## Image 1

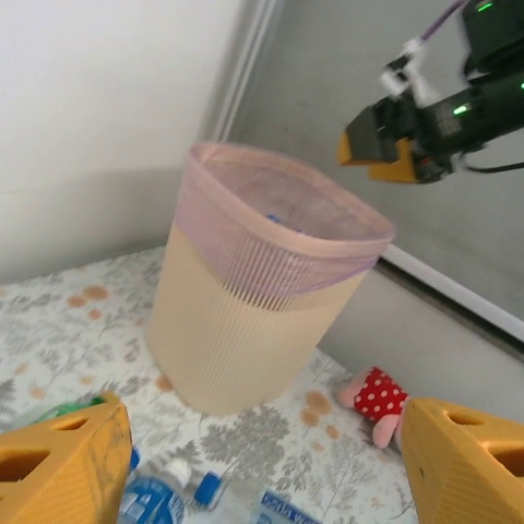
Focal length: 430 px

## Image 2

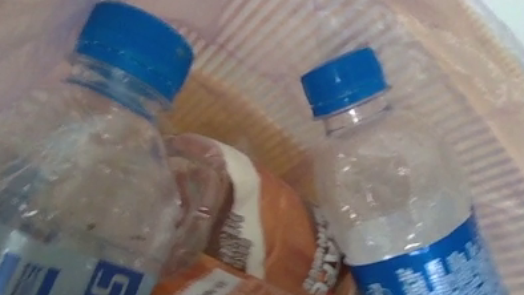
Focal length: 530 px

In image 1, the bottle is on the left.
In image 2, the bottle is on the right.
